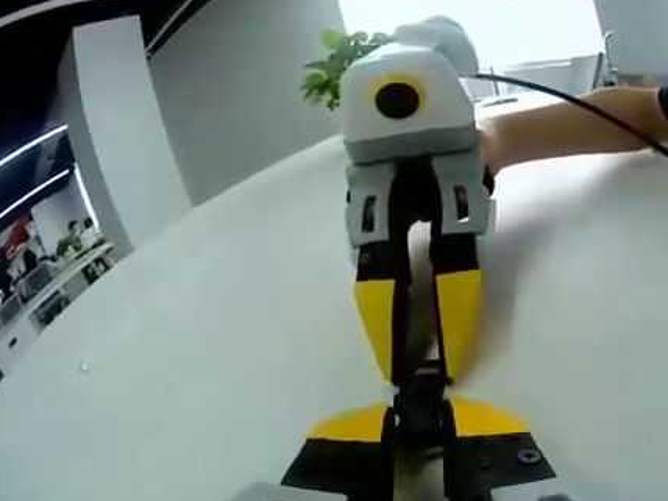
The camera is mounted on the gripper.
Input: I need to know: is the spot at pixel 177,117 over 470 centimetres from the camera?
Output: no
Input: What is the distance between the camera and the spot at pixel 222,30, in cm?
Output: 234.7 centimetres
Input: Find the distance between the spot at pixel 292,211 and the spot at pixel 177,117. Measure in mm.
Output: 3082 millimetres
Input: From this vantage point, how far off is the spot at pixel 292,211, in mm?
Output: 492 millimetres
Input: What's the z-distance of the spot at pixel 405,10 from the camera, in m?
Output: 1.871 metres
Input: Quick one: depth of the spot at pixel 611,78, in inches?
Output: 50.6 inches
